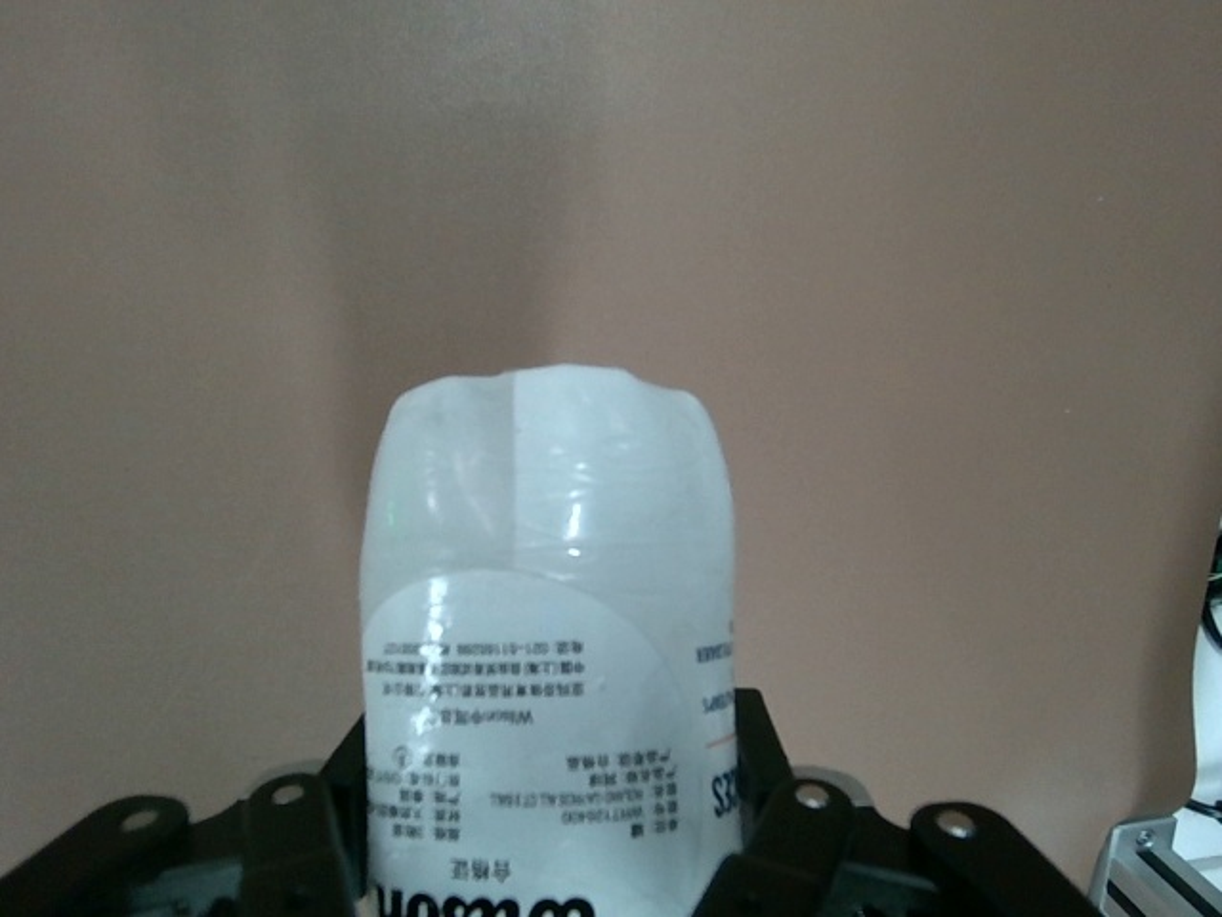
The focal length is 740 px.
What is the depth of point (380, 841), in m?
0.115
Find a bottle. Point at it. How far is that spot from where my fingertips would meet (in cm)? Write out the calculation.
Where the fingertips would meet: at (570, 746), depth ≈ 16.4 cm
Bottle: at (548, 549), depth ≈ 11.2 cm
Ahead = object depth - fingertip depth = 11.2 - 16.4 = -5.2 cm
Right of the fingertips ≈ 0.0 cm
Down from the fingertips ≈ -5.0 cm
Total distance = √(ahead² + right² + down²) = √((-5.2)² + 0.0² + (-5.0)²) = 7.2 cm
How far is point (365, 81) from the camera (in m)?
0.265
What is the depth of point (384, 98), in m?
0.267
